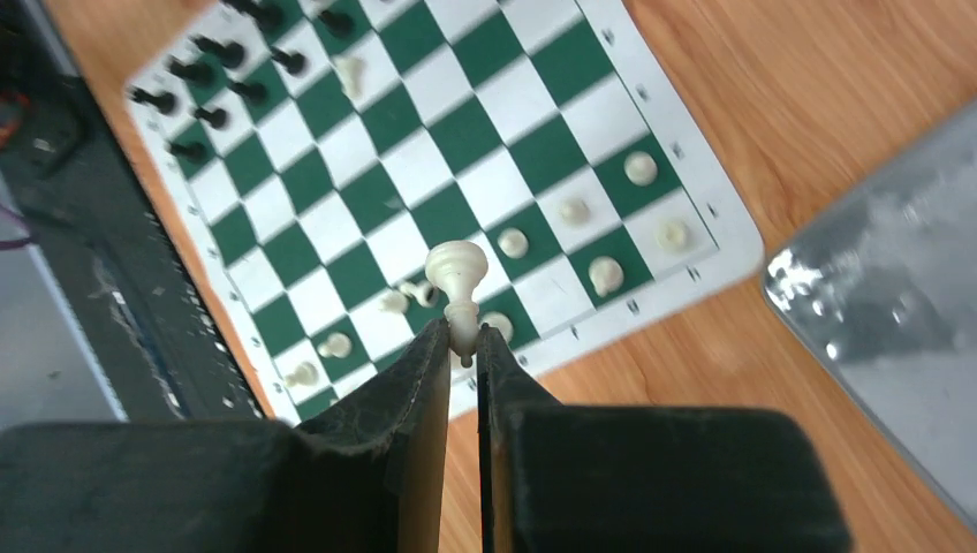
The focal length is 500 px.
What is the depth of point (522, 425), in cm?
3.8
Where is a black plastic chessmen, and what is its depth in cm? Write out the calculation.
Pixel: (228, 52)
Opposite edges: (196, 37), (242, 60)
Size in pixels = √((242 − 196)² + (60 − 37)²) = 51 px
Physical size ≈ 3.4 cm
Distance from the camera = focal length × physical size / size in pixels = 500 × 3.4 / 51 = 33.3 cm
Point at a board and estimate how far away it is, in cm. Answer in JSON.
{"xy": [517, 91], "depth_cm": 29.1}
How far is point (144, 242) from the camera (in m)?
0.387
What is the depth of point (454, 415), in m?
0.317
